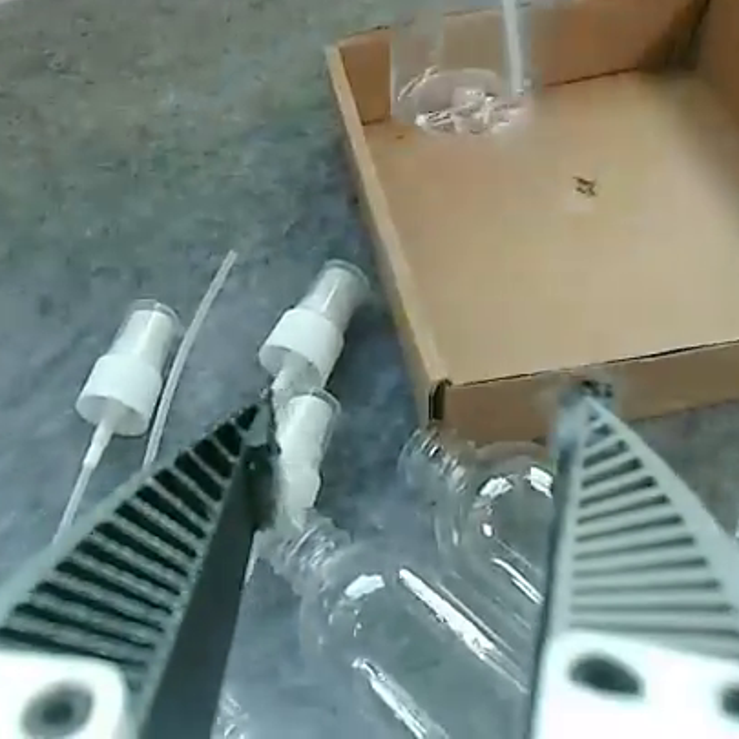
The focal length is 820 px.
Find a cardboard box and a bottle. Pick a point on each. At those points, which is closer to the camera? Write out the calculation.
Cardboard box: at (668, 238), depth ≈ 28.0 cm
Bottle: at (396, 630), depth ≈ 21.6 cm
Depths: 21.6 < 28.0
Closer: bottle
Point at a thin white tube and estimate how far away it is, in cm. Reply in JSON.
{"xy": [230, 260], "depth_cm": 29.9}
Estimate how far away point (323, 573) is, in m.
0.226
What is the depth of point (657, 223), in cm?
28.5
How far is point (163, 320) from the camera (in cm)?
27.2
